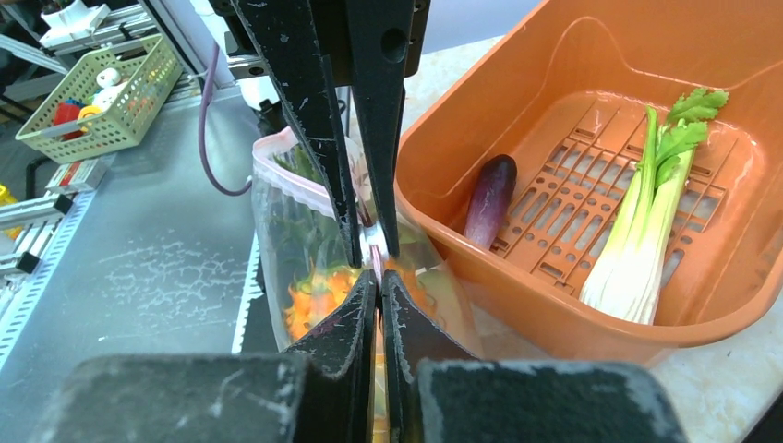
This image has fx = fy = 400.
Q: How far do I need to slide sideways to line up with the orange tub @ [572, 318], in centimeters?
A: Close to 11.5 cm to the right.
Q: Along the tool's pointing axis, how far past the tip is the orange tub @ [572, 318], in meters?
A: 0.032 m forward.
